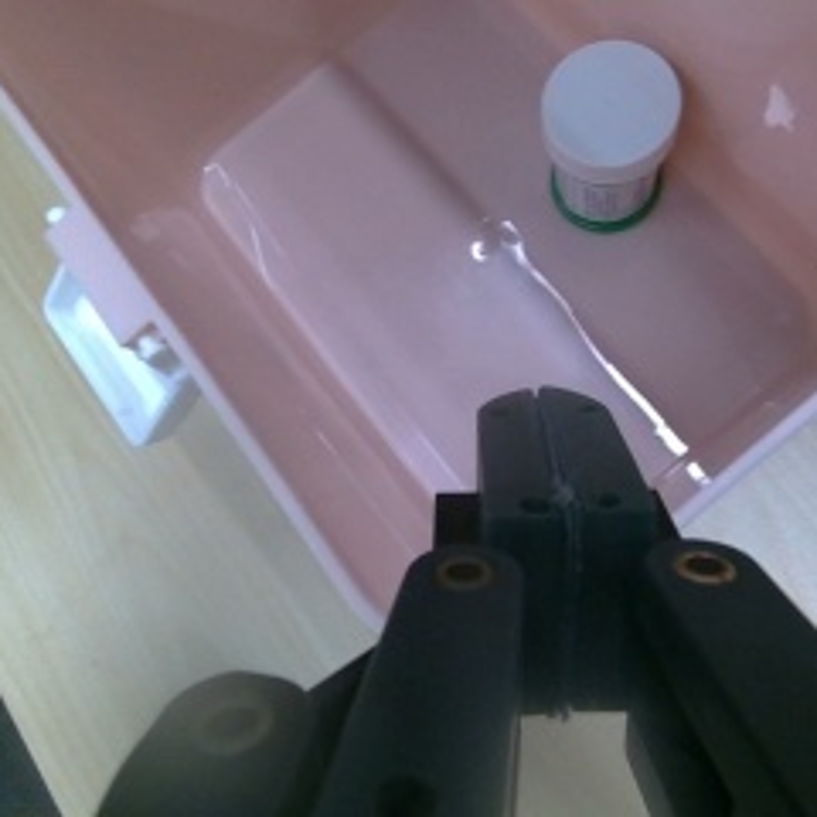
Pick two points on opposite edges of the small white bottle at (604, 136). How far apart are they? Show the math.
Physical size ≈ 3.6 cm
Edge pixels: (546, 136), (672, 136)
Size in pixels = 672 − 546 = 126 px
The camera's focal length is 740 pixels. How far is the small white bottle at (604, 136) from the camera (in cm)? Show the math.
Distance = focal length × physical size ÷ size in pixels = 740 × 3.6 ÷ 126 = 21.1 cm
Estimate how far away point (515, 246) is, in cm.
26.8
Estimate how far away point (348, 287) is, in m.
0.27
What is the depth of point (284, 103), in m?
0.29
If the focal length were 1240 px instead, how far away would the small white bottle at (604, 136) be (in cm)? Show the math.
Distance = focal length × physical size ÷ size in pixels = 1240 × 3.6 ÷ 126 = 35.4 cm
